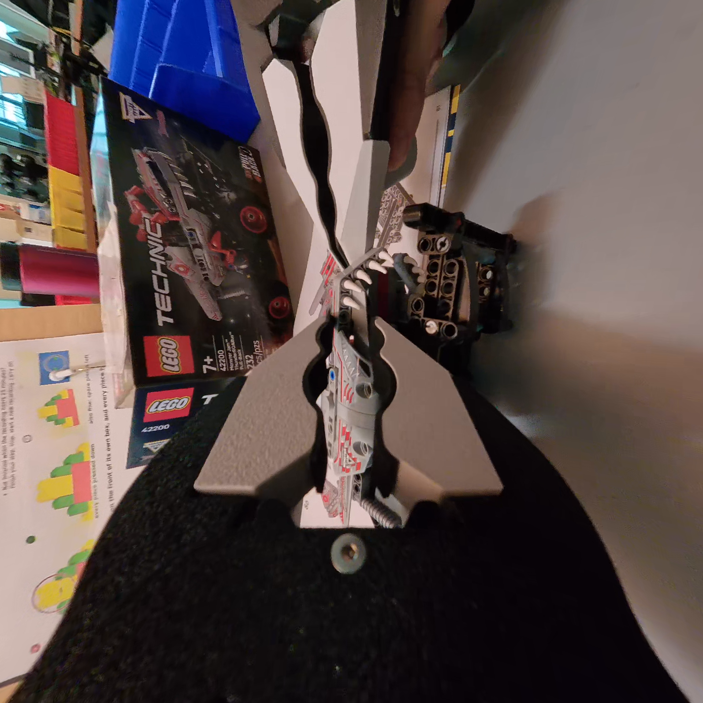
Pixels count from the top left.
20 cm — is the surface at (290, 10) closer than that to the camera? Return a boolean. true
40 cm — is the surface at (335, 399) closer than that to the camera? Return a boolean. true
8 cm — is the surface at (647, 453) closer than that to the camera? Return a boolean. false
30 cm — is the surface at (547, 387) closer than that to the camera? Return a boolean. true
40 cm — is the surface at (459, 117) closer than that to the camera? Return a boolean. true
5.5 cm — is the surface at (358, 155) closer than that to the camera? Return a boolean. false
